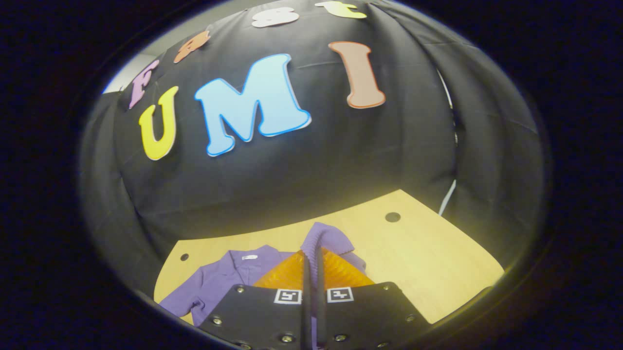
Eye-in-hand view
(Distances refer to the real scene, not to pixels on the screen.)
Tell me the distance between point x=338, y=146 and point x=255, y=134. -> The vector from point x=338, y=146 to point x=255, y=134 has a length of 10.5 inches.
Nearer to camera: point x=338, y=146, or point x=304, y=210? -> Comparing point x=338, y=146 and point x=304, y=210, the smaller distance from the camera belongs to point x=338, y=146.
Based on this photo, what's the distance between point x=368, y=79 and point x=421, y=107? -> The vector from point x=368, y=79 to point x=421, y=107 has a length of 10.0 inches.
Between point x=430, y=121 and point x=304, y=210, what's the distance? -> The distance of point x=430, y=121 from point x=304, y=210 is about 25.5 inches.
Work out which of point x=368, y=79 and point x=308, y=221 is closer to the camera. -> Between point x=368, y=79 and point x=308, y=221, the one more in the foreground is point x=368, y=79.
